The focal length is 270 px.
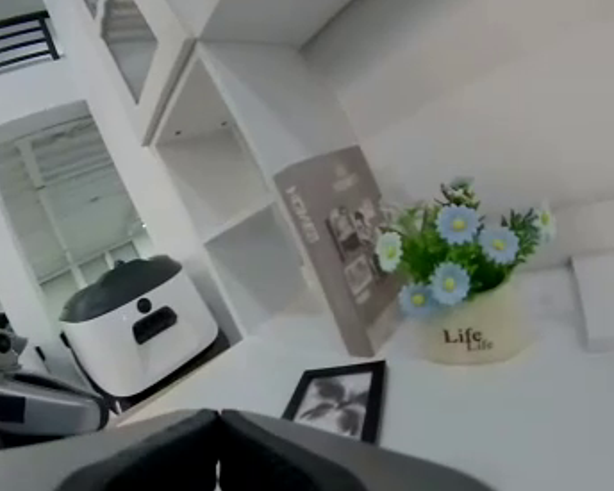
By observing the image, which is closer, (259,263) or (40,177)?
(259,263)

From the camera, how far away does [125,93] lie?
488mm

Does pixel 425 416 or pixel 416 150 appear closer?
pixel 425 416

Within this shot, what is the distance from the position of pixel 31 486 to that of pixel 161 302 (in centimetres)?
93.1

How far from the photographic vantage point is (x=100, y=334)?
2.178 ft

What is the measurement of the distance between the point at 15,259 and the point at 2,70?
1671 mm

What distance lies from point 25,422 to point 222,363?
1.475 ft

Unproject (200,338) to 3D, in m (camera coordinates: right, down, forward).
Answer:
(-0.383, 0.348, 0.910)

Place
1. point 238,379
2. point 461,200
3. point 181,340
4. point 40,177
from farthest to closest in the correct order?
point 40,177
point 181,340
point 238,379
point 461,200

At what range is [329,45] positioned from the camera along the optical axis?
48.3 cm

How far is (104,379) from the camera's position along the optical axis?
0.65m

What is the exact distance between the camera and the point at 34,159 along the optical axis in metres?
1.54

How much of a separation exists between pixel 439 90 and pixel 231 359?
61.7cm

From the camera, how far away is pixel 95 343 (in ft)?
2.15

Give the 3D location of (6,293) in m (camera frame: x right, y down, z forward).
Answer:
(-1.568, 0.220, 0.839)

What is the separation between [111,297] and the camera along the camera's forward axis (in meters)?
0.71

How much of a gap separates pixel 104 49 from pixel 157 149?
310mm

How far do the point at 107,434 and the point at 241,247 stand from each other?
1.891 feet

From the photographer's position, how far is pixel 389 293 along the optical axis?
42.1 centimetres

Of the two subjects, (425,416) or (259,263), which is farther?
(259,263)

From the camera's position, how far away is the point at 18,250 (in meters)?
0.95

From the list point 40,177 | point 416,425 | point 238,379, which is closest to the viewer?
point 416,425

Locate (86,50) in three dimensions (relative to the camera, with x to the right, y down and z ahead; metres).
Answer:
(-1.215, -1.270, 1.112)
